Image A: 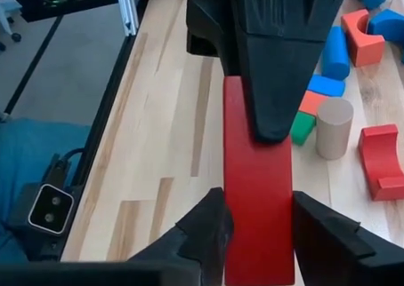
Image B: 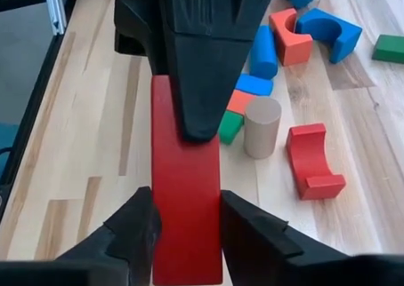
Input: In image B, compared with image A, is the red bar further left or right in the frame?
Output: left
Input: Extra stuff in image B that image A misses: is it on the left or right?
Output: right
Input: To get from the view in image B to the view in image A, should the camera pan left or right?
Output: left
